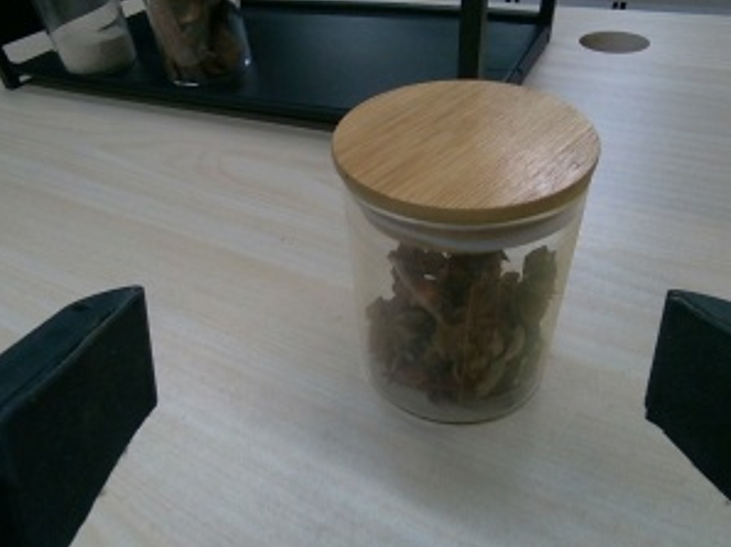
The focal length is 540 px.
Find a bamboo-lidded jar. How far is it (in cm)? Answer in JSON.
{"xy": [464, 153], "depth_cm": 13.1}
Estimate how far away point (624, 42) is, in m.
0.402
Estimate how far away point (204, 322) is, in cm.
21.5
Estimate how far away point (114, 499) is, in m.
0.162
